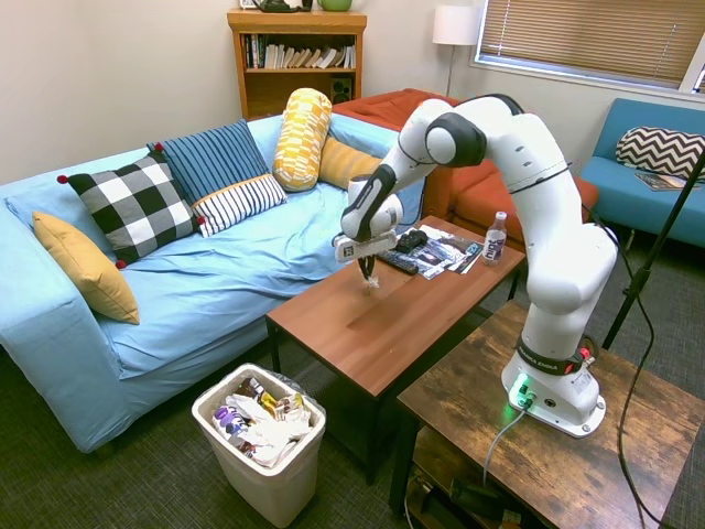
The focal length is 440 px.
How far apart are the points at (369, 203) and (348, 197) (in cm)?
17.9
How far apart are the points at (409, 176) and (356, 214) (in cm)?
18.0
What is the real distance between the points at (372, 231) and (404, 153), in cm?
23.9
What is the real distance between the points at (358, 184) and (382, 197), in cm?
18.4
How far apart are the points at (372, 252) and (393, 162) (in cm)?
40.2
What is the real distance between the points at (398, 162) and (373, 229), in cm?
20.6
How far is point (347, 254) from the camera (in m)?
1.315
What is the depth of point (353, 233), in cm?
113.5
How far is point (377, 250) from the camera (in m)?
1.350
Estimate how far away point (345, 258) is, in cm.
132.0
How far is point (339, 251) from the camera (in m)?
1.301
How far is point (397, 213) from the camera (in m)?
1.177
